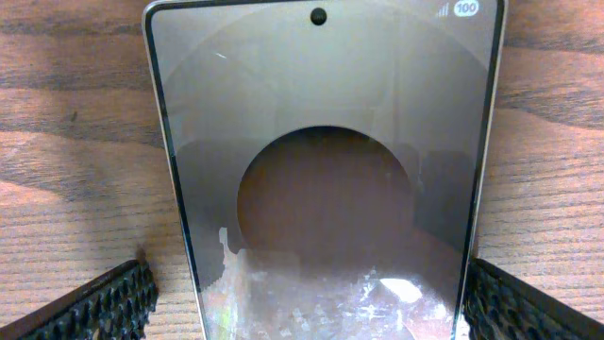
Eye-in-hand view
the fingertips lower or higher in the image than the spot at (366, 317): higher
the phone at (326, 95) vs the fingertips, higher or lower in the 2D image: higher
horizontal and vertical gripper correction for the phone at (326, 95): 0.6 cm to the right, 5.7 cm up
